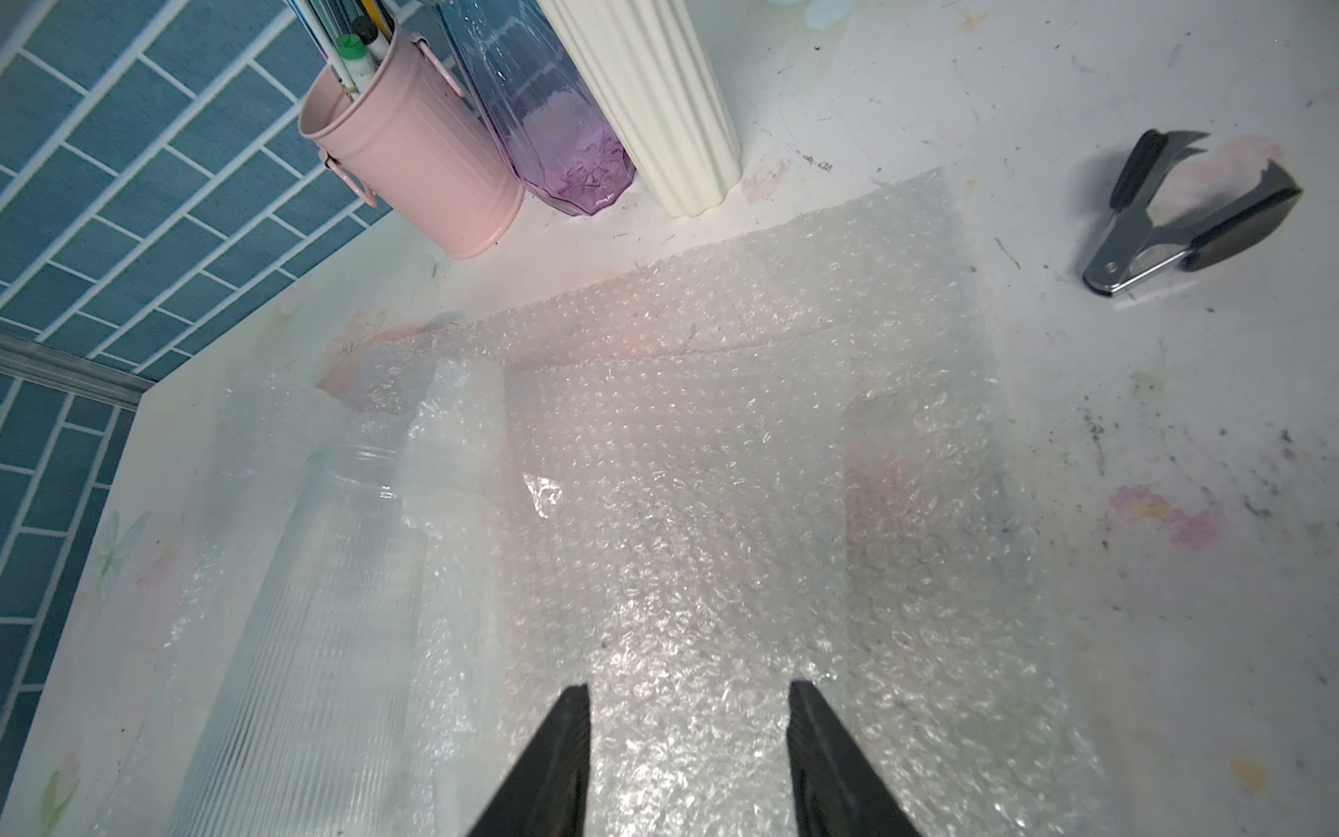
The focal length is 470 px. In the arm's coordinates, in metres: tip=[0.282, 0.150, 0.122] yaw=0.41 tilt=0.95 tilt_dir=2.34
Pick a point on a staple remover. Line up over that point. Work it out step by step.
Staple remover: at (1188, 224)
Spot straight below the gripper: (799, 677)
Error right in the image ≈ 0.165 m
Error up in the image ≈ 0.153 m
Image right, in the arm's axes = (cos(yaw), sin(yaw)) = (cos(0.41), sin(0.41)) = (0.917, 0.399)
Image up, in the arm's axes = (-sin(yaw), cos(yaw)) = (-0.399, 0.917)
Move = error right · image right + error up · image up = 0.165 · (0.917, 0.399) + 0.153 · (-0.399, 0.917) = (0.090, 0.206) m
Target = tip + move = (0.282, 0.150) + (0.090, 0.206) = (0.372, 0.356) m
Distance to move = √(0.090² + 0.206²) = 0.225 m
Lined up before moving (within 0.02 m)? 0.225 ≥ 0.02, so no
